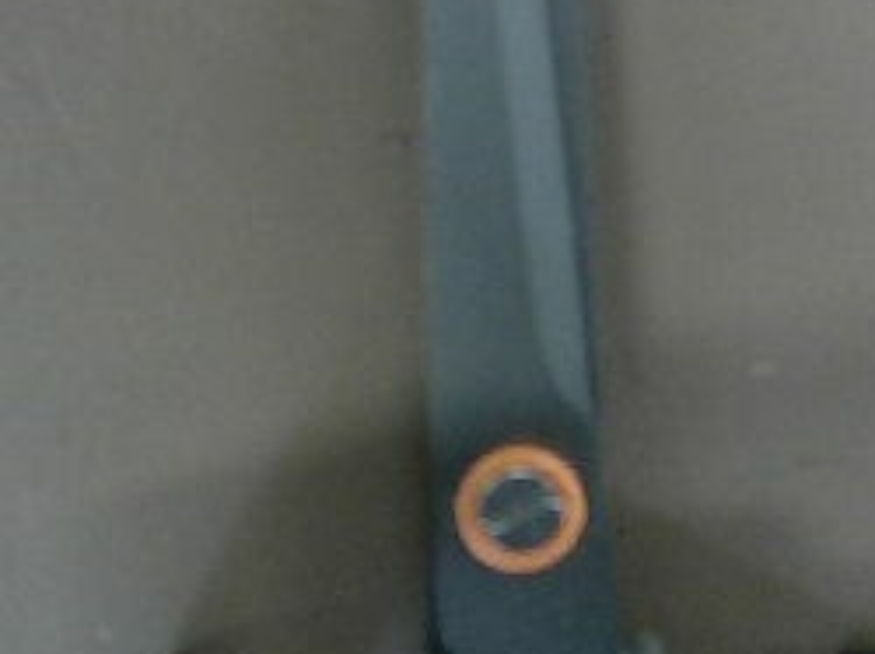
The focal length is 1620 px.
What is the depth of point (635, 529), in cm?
14.4
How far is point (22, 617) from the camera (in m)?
0.145
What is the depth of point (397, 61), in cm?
13.7
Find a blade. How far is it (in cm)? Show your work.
Location: (526, 641)
Opposite edges: (428, 117), (578, 113)
Size in pixels = sqrt((578 - 428)**2 + (117 - 113)**2) = 150 px
True size ~ 1.3 cm
Depth = focal length * true size / size in pixels = 1620 * 1.3 / 150 = 14.0 cm
